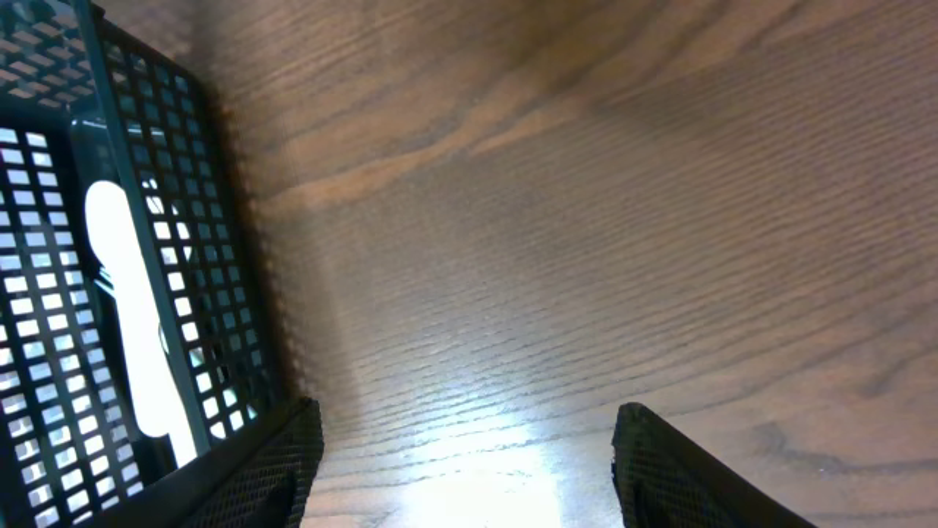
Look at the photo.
The black basket located at (109, 125): still ahead of the fingertips after they advance 60 millimeters in the direction they face? Return a boolean.
true
For alignment with the black basket located at (109, 125), would you move the gripper left or right?
Left, that's it.
